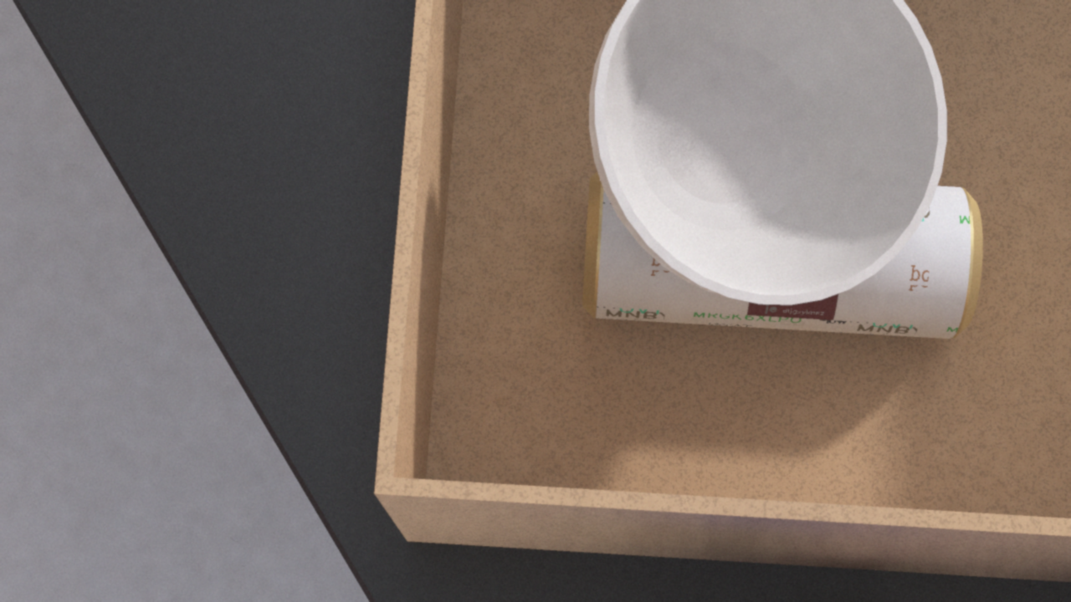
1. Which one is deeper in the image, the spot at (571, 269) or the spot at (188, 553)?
The spot at (188, 553)
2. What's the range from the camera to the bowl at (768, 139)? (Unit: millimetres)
Approximately 613 mm
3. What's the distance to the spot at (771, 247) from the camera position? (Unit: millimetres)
Approximately 602 mm
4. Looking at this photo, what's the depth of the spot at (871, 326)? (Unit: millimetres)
Approximately 624 mm
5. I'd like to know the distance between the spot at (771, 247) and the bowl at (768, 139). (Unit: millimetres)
Approximately 39 mm
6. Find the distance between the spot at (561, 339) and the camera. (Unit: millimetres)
Approximately 657 mm
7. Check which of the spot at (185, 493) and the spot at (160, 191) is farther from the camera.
The spot at (185, 493)
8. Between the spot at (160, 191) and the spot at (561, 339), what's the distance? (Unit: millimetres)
Approximately 160 mm
